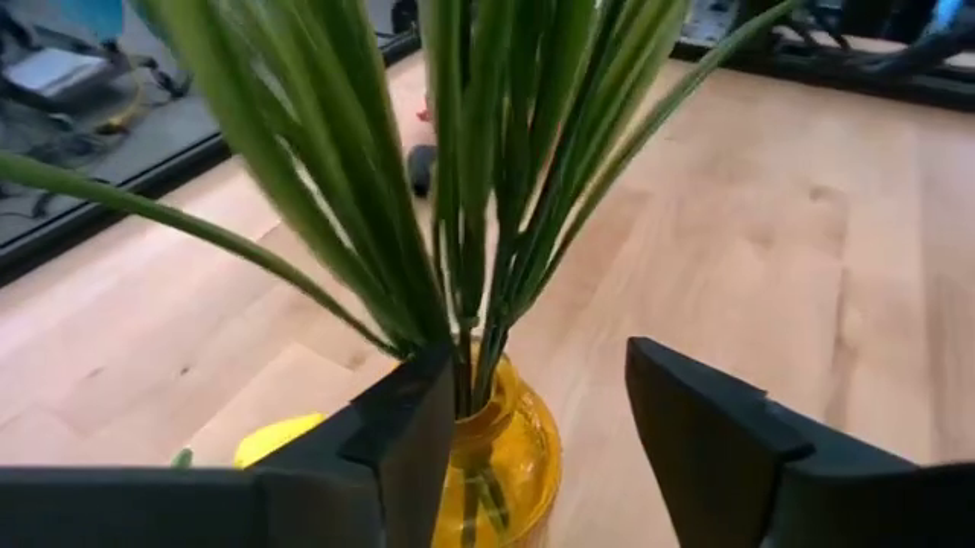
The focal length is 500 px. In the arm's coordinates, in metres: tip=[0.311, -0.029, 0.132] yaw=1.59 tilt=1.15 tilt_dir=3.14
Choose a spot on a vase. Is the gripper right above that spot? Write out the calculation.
Vase: at (503, 480)
Going straight down, the gripper lands at: (524, 445)
Offset right in the picture ≈ -0.006 m
Offset up in the picture ≈ -0.007 m
Picture right, in the arm's axes = (cos(yaw), sin(yaw)) = (cos(1.59), sin(1.59)) = (-0.019, 1.000)
Picture up, in the arm's axes = (-sin(yaw), cos(yaw)) = (-1.000, -0.019)
Move = offset right × picture right + offset up × picture up = -0.006 × (-0.019, 1.000) + (-0.007) × (-1.000, -0.019) = (0.007, -0.006) m
Goal = tip + move = (0.311, -0.029) + (0.007, -0.006) = (0.318, -0.035) m
Distance to move = √(0.007² + (-0.006)²) = 0.009 m
Lined up (within 0.02 m)? 0.009 < 0.02, so yes
